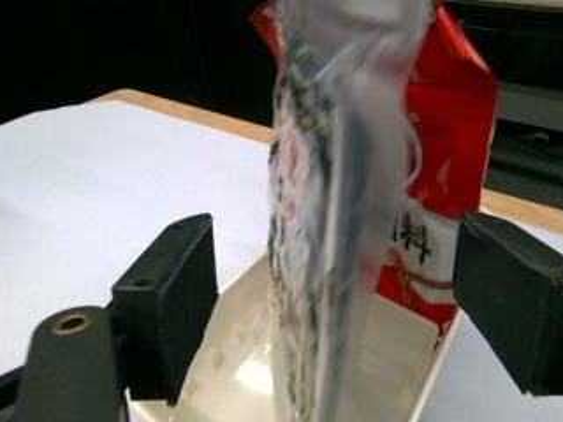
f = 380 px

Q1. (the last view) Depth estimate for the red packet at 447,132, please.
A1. Approximately 163 millimeters

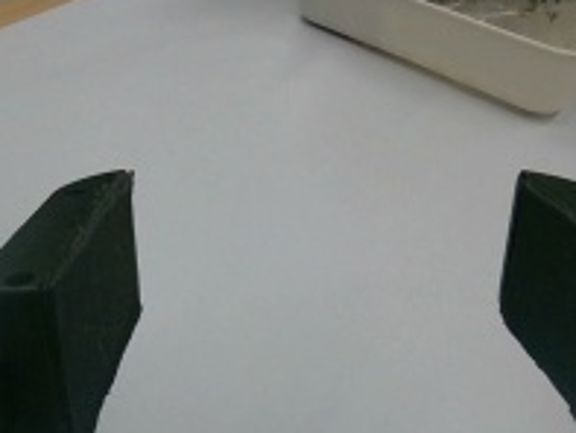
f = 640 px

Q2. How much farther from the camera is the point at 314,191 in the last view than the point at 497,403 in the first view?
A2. 95 millimeters

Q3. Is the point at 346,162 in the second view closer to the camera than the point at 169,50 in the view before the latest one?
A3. Yes

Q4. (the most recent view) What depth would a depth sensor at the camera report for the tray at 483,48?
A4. Approximately 417 millimeters

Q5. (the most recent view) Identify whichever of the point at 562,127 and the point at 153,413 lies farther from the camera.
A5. The point at 562,127

